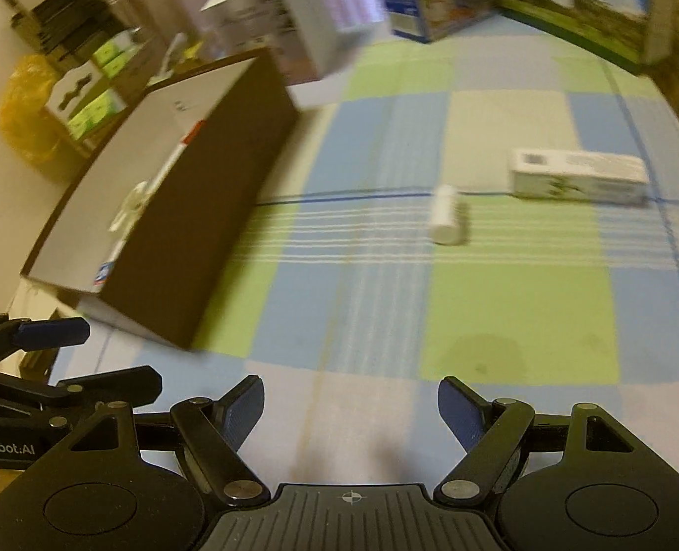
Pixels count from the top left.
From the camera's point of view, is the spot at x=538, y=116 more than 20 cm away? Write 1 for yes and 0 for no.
1
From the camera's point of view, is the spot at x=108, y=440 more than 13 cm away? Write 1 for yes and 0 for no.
0
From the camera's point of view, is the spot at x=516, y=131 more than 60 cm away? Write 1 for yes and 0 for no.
0
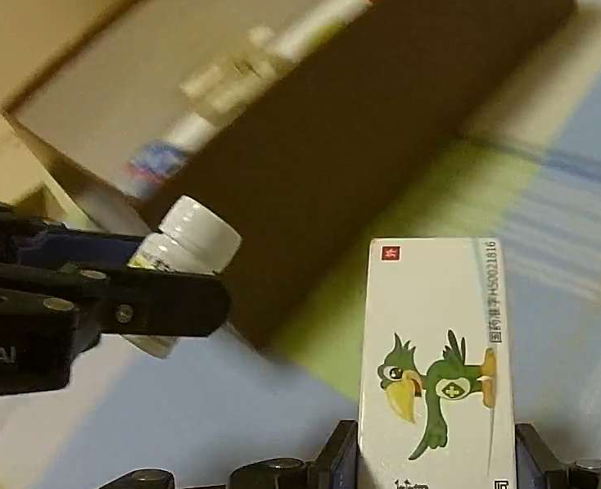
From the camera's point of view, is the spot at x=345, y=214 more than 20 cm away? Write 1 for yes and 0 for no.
1
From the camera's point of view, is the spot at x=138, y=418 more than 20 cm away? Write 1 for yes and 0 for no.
1
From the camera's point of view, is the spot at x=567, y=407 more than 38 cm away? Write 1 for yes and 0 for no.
0
